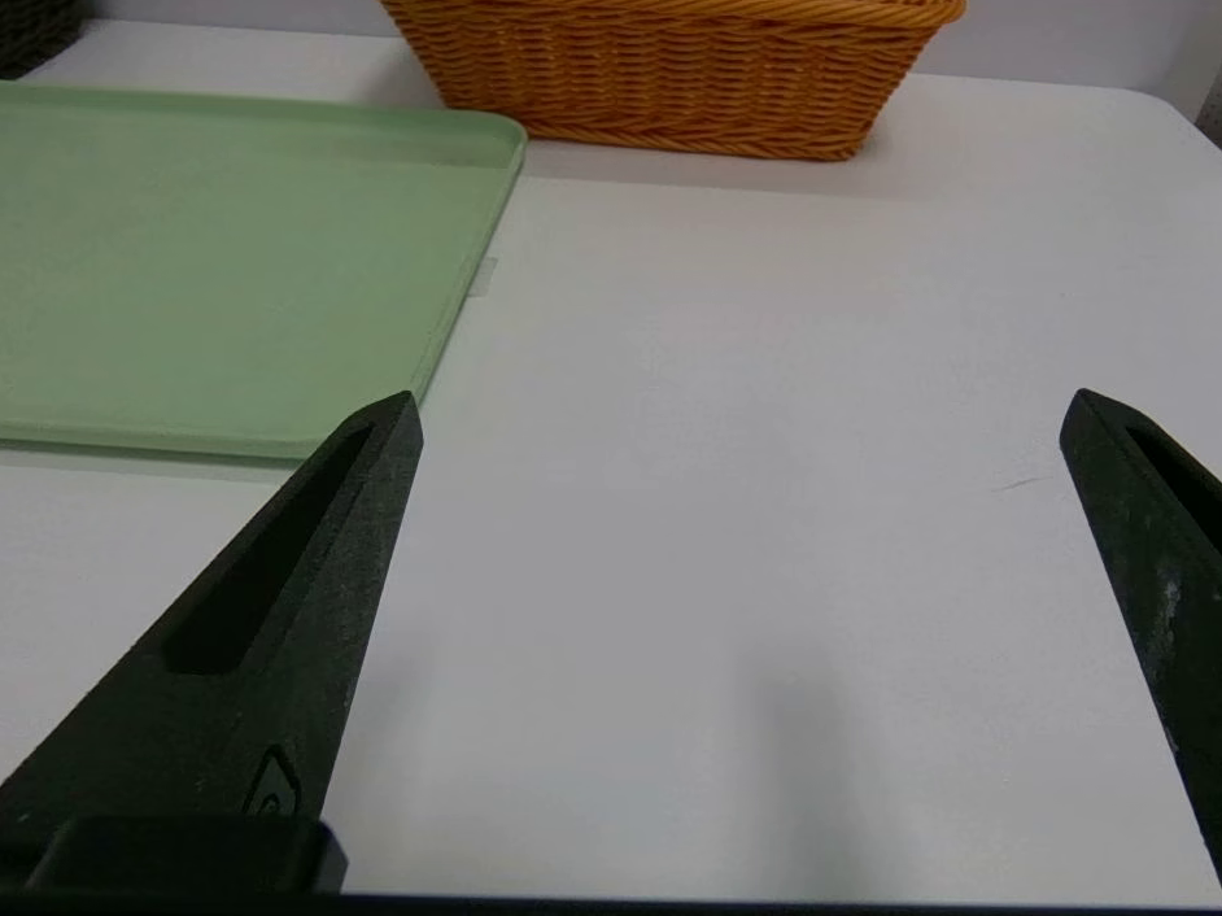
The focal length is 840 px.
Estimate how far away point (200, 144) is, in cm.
42.4
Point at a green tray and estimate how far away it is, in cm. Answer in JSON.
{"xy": [148, 271], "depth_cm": 33.6}
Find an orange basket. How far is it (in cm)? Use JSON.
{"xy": [754, 68], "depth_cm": 40.4}
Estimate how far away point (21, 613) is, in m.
0.216
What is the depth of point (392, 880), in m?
0.173
